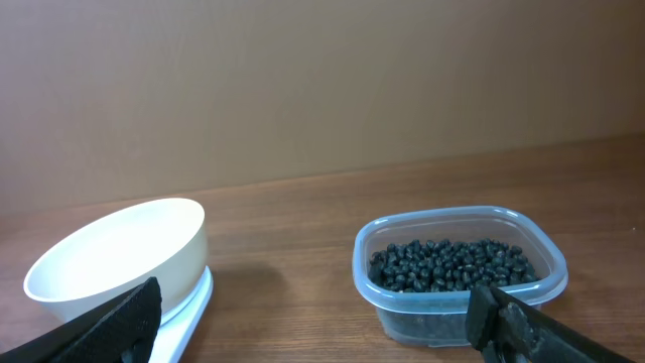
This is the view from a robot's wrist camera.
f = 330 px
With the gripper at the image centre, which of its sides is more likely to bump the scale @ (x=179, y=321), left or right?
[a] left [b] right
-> [a] left
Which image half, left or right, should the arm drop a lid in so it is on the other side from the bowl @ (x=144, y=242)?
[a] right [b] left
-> [a] right
